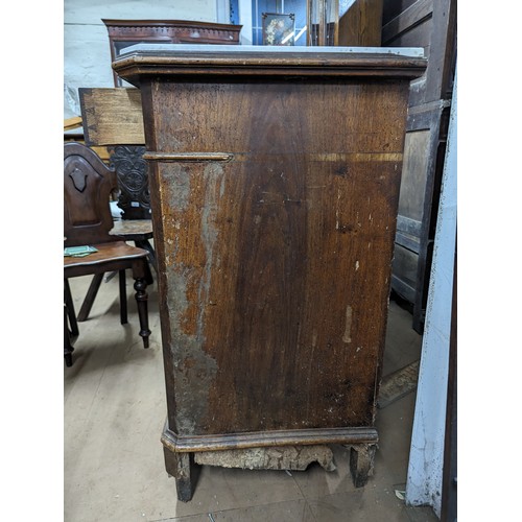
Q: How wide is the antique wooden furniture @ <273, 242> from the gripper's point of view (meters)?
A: 0.46
